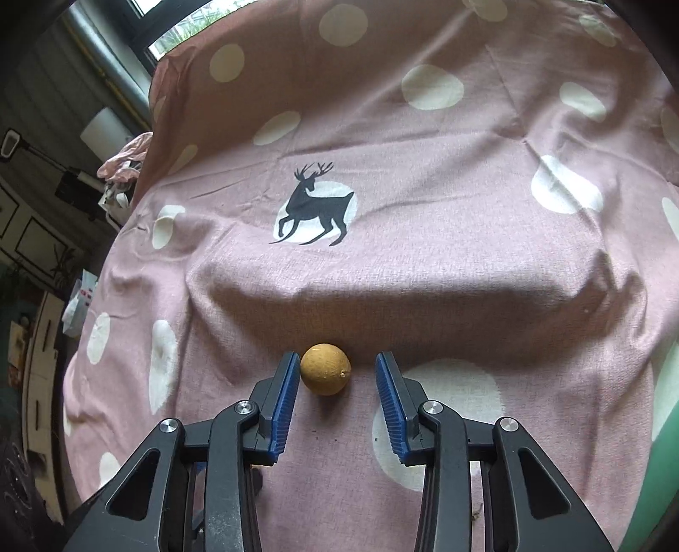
- 3D distance between the spot at pixel [136, 371] and the spot at pixel [445, 199] (cm): 29
- nearest pick (the cloth at pixel [467, 212], the spot at pixel [435, 282]): spot at pixel [435, 282]
- more remote of the spot at pixel [136, 371] and the spot at pixel [332, 426]: spot at pixel [136, 371]
- depth at the spot at pixel [187, 144] (cm): 35
- larger camera distance the spot at pixel [275, 181] or the spot at pixel [525, 200]: spot at pixel [275, 181]
